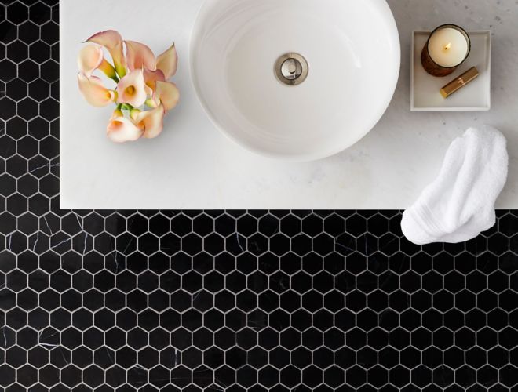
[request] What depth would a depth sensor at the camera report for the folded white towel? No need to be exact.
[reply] About 1.4 meters.
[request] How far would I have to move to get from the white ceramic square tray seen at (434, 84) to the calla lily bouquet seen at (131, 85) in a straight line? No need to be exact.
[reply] About 0.5 meters.
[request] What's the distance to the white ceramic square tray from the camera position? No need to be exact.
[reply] About 1.4 meters.
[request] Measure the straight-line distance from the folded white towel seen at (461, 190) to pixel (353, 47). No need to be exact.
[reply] About 0.3 meters.
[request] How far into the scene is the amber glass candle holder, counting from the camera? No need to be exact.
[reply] About 1.4 meters.
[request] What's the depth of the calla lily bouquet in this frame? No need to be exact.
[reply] About 1.3 meters.
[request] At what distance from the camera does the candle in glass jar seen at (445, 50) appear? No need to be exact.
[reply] About 1.4 meters.
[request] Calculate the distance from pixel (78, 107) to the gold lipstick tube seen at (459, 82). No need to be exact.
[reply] About 0.7 meters.
